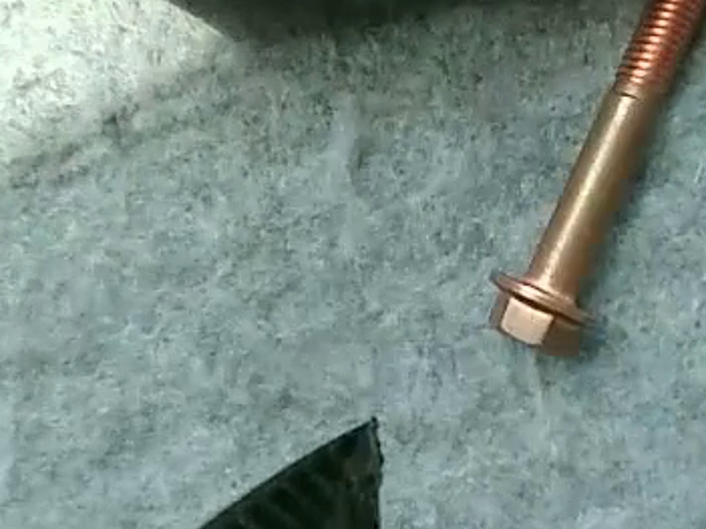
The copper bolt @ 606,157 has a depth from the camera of 0.157m.
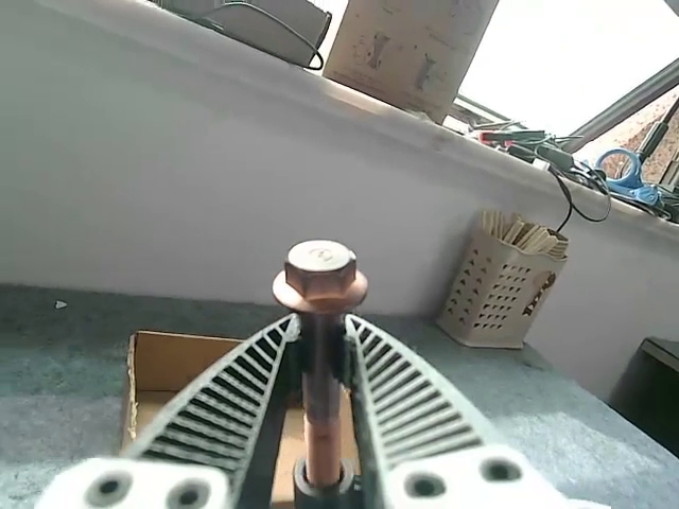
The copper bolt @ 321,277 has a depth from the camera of 0.111m.
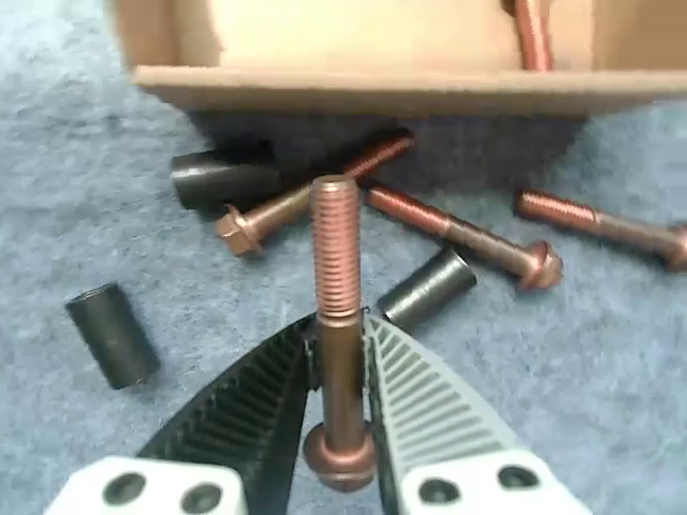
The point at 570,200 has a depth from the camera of 0.196m.
